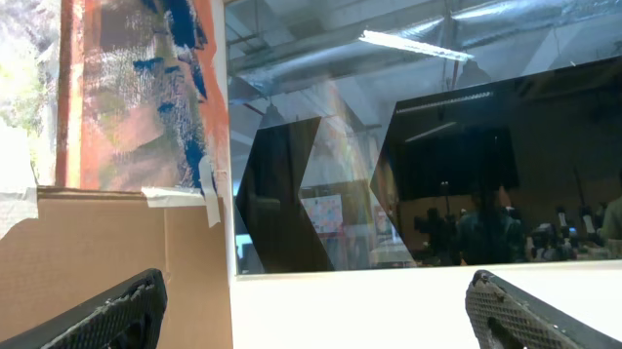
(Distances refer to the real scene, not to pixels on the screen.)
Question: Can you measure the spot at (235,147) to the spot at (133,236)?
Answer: The distance separating the spot at (235,147) and the spot at (133,236) is roughly 16.8 inches.

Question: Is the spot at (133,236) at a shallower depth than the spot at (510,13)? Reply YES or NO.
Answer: YES

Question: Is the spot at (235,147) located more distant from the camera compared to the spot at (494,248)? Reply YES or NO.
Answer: YES

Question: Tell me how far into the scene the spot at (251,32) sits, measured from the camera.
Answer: As far as I can tell, the spot at (251,32) is 39.7 inches from the camera.

